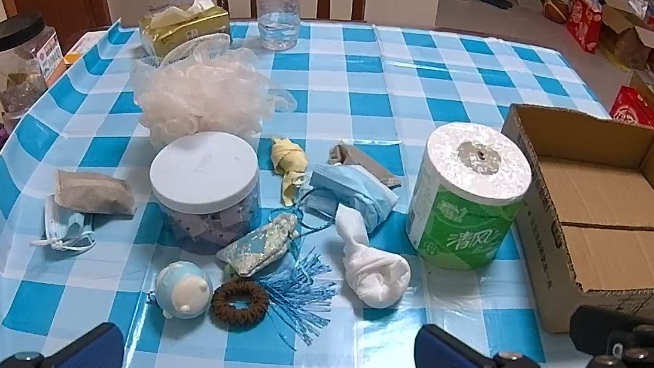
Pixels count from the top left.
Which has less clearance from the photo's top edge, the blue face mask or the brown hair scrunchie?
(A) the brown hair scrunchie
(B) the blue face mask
(B)
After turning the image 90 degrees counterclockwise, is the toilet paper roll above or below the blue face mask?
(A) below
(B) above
(B)
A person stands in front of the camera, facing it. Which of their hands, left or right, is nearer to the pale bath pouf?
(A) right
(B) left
(A)
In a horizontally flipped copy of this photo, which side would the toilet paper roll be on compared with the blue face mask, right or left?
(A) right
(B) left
(B)
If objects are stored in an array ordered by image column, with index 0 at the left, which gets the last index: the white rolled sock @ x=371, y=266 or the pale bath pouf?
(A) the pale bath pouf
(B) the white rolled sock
(B)
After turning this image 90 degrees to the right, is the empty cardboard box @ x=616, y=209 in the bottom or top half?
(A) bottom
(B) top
(A)
